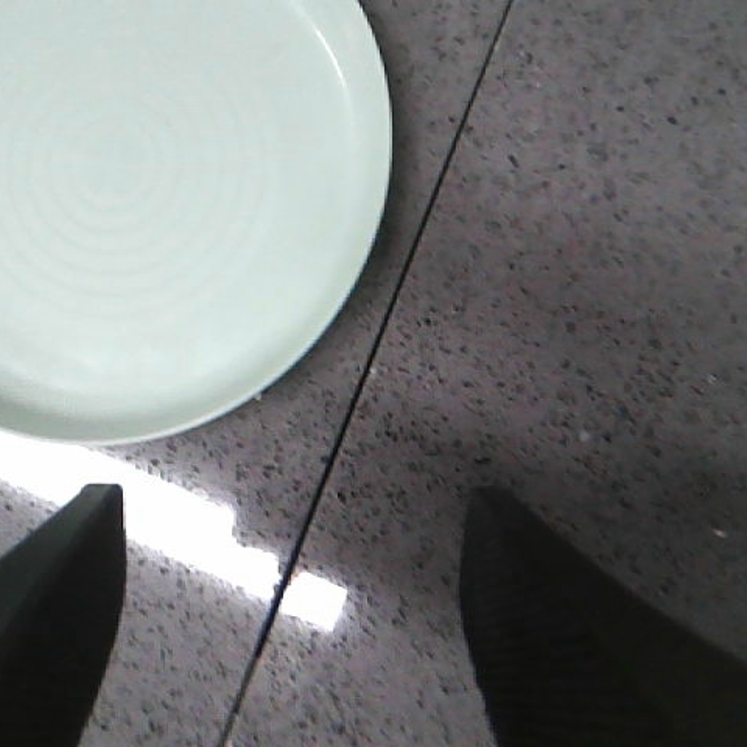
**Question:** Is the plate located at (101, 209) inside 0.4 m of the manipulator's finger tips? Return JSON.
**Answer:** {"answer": true}

